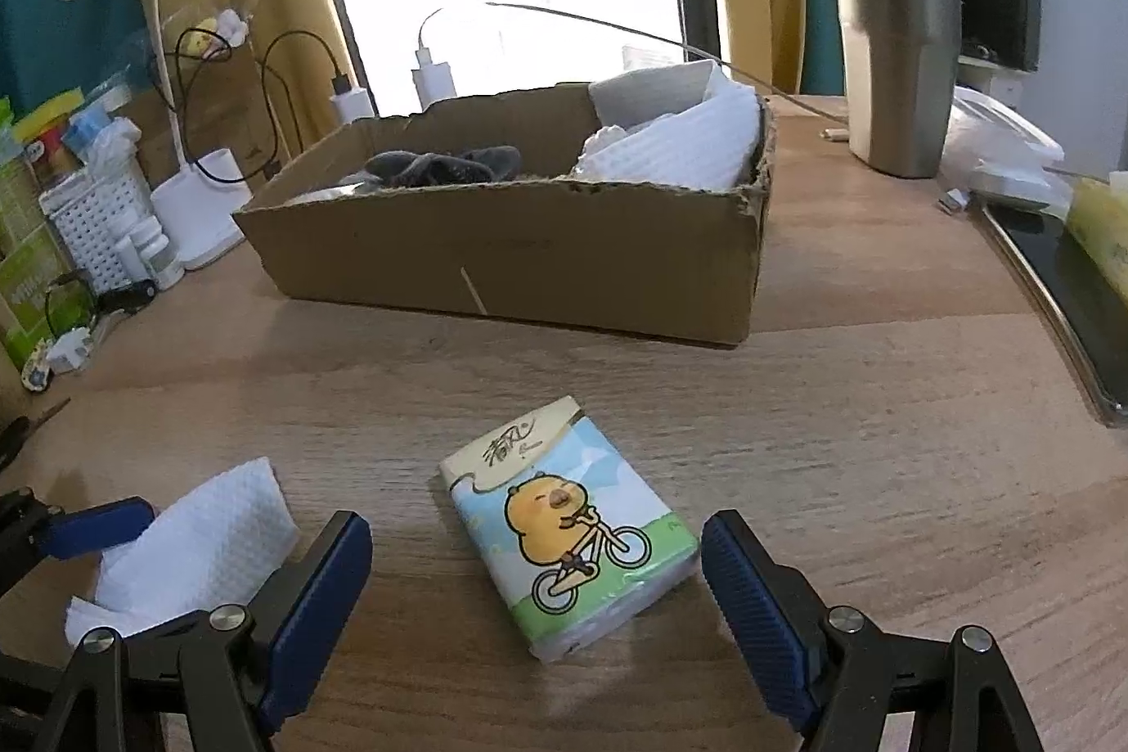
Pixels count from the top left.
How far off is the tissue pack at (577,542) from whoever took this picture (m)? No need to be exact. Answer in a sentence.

From where the picture was taken, the tissue pack at (577,542) is about 0.11 meters away.

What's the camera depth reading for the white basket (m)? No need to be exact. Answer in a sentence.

The white basket lies at roughly 0.32 meters from the camera.

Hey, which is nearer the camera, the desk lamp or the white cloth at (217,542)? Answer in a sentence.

Checking the desk lamp against the white cloth at (217,542), the one with less depth is the white cloth.

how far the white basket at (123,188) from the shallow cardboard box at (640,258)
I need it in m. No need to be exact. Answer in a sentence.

The estimated distance from the shallow cardboard box at (640,258) to the white basket at (123,188) is 0.47 meters.

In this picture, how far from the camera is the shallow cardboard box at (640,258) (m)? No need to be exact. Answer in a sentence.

The shallow cardboard box at (640,258) lies at roughly 0.16 meters from the camera.

